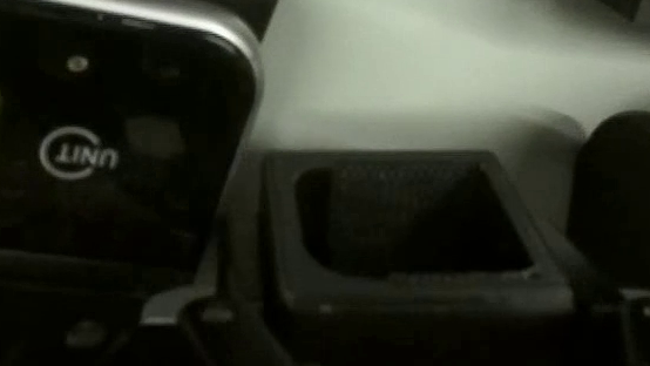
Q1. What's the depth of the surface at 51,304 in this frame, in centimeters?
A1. 14.8 centimeters or so.

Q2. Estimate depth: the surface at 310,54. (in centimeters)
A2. I'd estimate 17.8 centimeters.

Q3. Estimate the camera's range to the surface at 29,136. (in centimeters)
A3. The surface at 29,136 sits about 13.6 centimeters away.

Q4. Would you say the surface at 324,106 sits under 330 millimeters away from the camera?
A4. Yes

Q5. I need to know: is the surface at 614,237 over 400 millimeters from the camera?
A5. No

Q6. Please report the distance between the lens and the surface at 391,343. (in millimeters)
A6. Looks like 138 millimeters.

